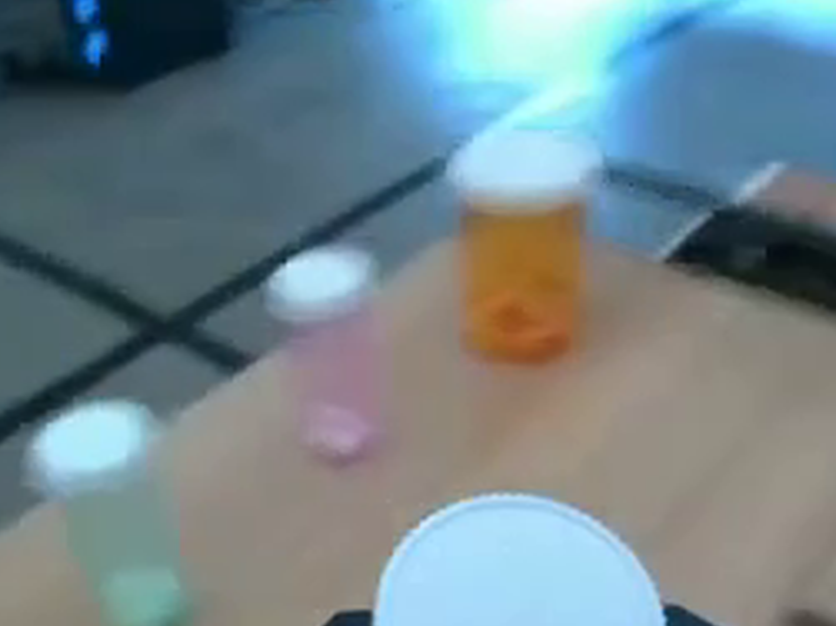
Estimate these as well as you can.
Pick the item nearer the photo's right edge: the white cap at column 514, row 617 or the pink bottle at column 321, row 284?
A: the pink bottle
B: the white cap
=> B: the white cap
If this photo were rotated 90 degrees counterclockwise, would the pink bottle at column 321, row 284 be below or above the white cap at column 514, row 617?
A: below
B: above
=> A: below
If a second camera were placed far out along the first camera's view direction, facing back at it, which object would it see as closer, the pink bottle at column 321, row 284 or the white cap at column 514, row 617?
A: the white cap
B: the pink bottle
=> B: the pink bottle
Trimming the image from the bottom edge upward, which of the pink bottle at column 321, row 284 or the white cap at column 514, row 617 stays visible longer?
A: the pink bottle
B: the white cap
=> A: the pink bottle
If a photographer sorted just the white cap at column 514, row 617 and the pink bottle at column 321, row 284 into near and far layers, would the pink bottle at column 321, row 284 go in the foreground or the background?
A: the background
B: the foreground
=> A: the background
